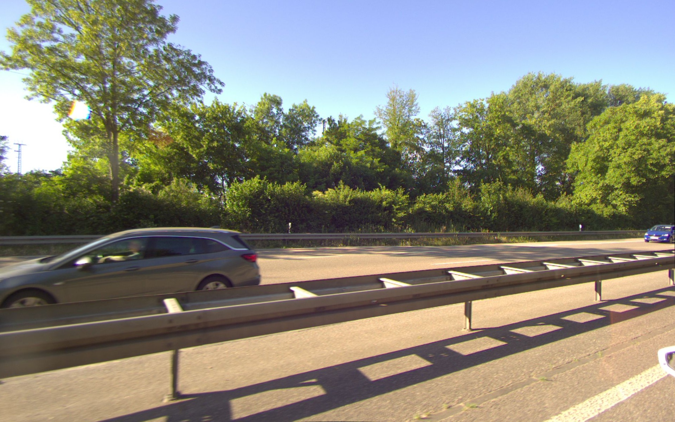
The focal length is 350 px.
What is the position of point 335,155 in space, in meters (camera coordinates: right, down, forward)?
(-0.48, -6.00, 37.10)

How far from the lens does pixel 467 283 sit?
4.70 m

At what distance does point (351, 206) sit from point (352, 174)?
595 inches

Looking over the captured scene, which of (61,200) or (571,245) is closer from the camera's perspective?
(61,200)

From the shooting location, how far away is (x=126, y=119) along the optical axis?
16562 millimetres

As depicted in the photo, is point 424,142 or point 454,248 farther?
point 424,142

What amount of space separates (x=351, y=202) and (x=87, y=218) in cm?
1447

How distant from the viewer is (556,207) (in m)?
34.2

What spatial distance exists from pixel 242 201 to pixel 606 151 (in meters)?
44.6

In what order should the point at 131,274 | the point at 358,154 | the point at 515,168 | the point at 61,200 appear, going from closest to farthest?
1. the point at 131,274
2. the point at 61,200
3. the point at 358,154
4. the point at 515,168

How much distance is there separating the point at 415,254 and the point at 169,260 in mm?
11258

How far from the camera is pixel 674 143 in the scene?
129ft

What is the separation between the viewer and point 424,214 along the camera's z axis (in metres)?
25.5

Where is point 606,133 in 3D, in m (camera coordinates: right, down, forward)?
(32.20, -9.28, 41.88)

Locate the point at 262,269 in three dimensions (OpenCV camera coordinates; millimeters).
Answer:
(-1563, 1082, 6951)

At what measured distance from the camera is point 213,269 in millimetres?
6512

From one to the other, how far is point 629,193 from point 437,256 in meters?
41.0

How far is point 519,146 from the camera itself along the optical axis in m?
61.4

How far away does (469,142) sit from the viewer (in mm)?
55972

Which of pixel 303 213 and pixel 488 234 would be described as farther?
pixel 488 234

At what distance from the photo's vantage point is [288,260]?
7.28 m

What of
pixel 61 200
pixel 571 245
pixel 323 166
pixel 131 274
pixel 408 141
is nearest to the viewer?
pixel 131 274

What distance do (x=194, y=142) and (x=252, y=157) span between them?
21.7ft
